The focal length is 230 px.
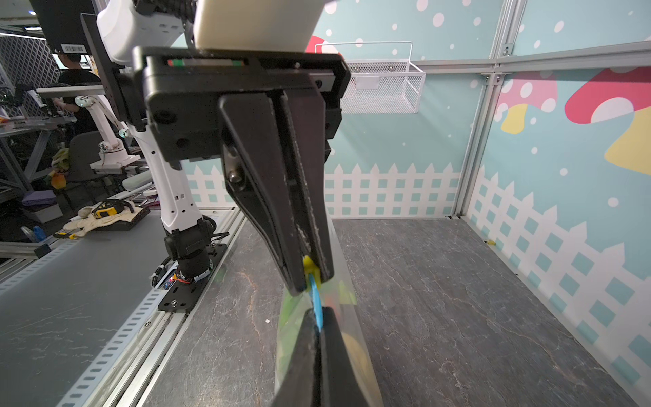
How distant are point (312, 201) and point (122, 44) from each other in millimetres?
320

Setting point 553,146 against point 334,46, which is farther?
point 334,46

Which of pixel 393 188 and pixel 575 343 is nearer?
pixel 575 343

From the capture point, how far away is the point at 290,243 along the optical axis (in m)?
0.092

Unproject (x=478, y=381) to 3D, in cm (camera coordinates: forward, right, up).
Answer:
(34.6, 24.2, -26.8)

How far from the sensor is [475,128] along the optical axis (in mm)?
683

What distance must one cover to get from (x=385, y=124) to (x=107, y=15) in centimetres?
62.5

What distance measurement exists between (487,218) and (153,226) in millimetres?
1039

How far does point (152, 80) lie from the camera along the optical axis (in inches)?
3.35

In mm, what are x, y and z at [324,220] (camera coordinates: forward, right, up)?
(100, 2, -11)

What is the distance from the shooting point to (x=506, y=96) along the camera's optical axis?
24.04 inches

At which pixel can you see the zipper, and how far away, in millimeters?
(316, 305), 87 millimeters

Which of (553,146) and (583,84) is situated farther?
(553,146)

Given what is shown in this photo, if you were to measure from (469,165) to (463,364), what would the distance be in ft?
1.811

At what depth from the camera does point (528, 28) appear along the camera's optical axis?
0.541m

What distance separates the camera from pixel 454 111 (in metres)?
0.676

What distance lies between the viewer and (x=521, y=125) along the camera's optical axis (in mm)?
564

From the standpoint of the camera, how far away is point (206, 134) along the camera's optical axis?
0.111 meters
